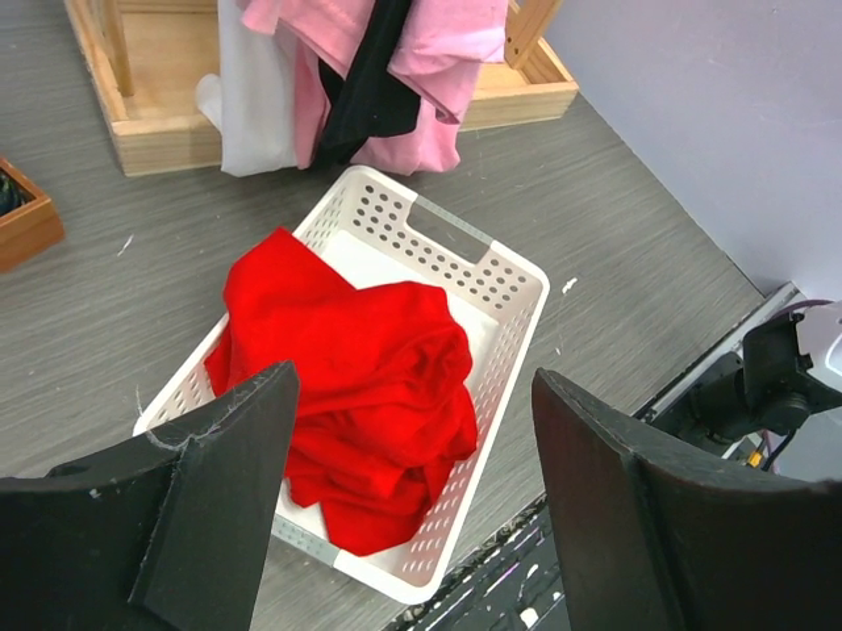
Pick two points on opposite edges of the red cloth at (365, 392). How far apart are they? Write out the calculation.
Real size ≈ 22.4 cm
Edges: (259, 245), (440, 494)
Apparent size = √((440 − 259)² + (494 − 245)²) = 308 px
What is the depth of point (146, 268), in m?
0.437
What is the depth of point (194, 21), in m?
0.583
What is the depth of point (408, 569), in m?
0.358
